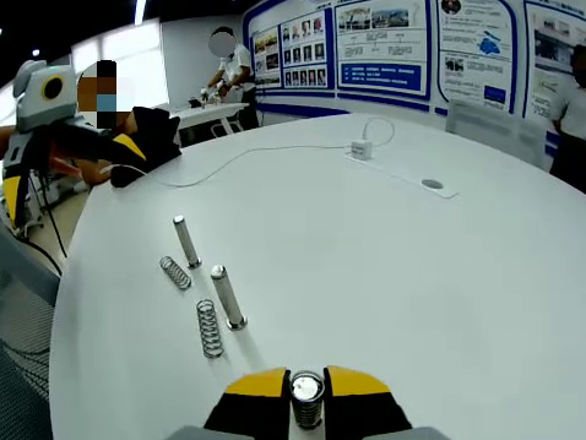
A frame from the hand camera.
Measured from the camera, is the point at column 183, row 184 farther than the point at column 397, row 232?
Yes
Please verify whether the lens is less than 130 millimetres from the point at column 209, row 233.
No
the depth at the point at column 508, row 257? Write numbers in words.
Two hundred twenty-six millimetres
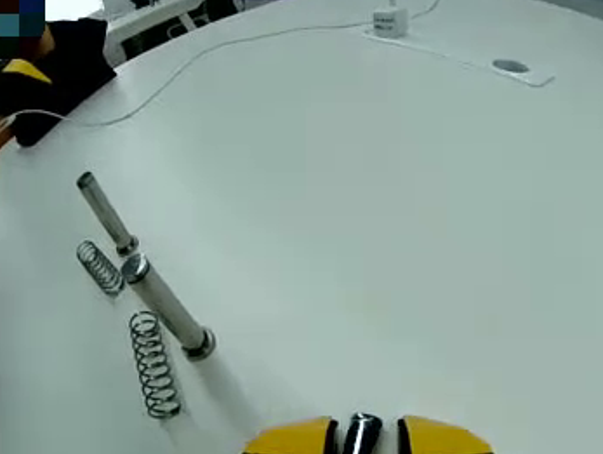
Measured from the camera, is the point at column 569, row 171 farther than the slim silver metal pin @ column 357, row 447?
Yes
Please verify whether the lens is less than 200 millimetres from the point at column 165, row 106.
No
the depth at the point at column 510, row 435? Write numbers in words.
One hundred one millimetres
